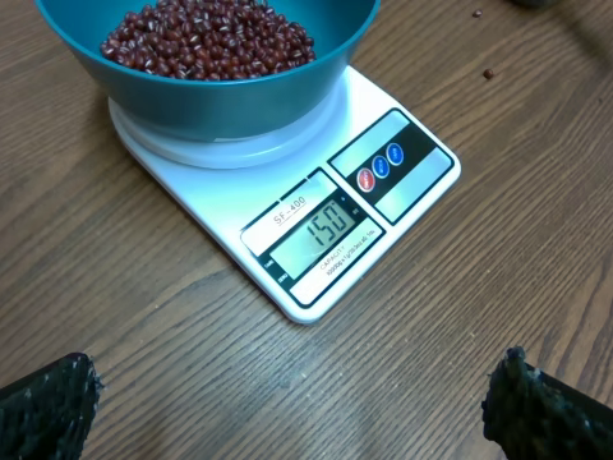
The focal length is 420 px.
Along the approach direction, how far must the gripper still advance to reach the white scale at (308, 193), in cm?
15.5 cm.

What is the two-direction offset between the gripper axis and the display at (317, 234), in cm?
Right by 1.0 cm and down by 3.2 cm.

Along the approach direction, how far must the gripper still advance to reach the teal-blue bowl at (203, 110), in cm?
11.8 cm.

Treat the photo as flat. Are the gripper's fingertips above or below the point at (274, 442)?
Above.

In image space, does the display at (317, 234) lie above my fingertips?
Yes.

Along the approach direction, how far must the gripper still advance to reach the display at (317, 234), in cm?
13.8 cm.

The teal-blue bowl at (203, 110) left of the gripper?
Yes.

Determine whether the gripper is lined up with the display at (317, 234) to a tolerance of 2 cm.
No.

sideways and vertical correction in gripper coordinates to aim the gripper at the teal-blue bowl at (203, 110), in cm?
Left by 4.3 cm and up by 3.9 cm.

